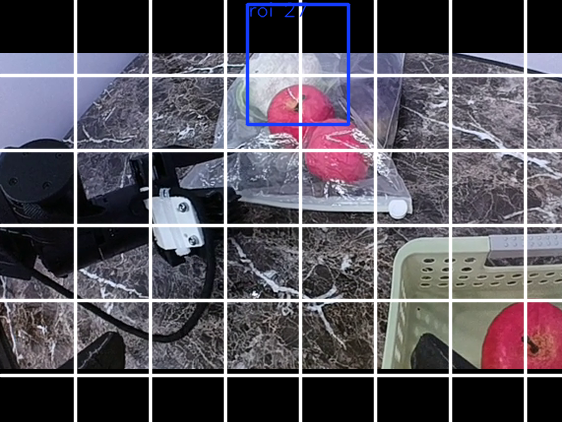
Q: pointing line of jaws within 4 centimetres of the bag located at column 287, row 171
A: no
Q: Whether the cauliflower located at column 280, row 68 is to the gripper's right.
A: yes
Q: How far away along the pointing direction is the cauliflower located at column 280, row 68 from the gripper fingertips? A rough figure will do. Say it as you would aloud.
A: thirty-five centimetres
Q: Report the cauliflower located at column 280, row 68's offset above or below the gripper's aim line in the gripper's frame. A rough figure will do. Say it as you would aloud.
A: up by five centimetres
